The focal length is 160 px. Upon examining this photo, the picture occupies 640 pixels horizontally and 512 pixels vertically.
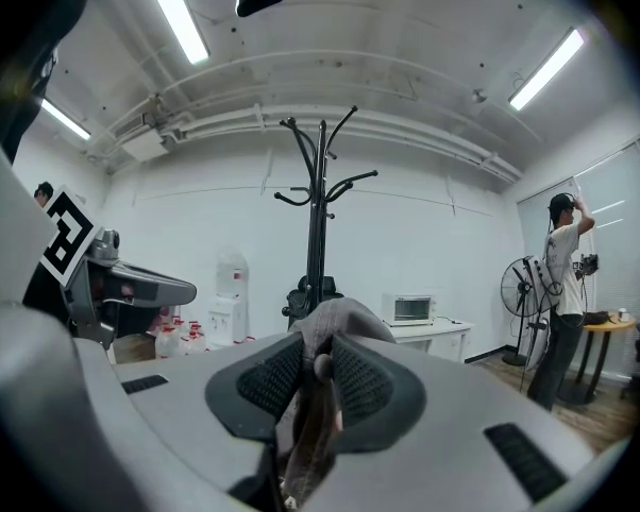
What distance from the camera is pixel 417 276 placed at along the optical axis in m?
1.743

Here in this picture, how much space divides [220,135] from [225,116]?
88.3 cm

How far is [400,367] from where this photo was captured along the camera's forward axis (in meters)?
0.065

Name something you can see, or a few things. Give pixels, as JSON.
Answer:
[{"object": "crown", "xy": [341, 314]}]

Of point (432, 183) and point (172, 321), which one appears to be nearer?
point (172, 321)

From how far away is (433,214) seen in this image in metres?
1.864

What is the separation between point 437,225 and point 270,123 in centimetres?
244.0

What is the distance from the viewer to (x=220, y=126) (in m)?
1.490

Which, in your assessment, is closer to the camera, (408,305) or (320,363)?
(320,363)

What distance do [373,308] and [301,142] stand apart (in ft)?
5.623

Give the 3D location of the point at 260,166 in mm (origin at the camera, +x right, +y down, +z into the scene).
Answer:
(-787, -1202, 1911)

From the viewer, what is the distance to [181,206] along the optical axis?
5.977 ft

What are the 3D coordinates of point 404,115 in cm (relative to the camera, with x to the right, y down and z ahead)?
(123.0, -203.0, 172.0)

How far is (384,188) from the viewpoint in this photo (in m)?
1.898

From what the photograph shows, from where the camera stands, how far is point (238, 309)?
1518mm

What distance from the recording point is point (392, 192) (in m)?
1.893

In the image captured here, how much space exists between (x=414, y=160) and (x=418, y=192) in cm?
57.1
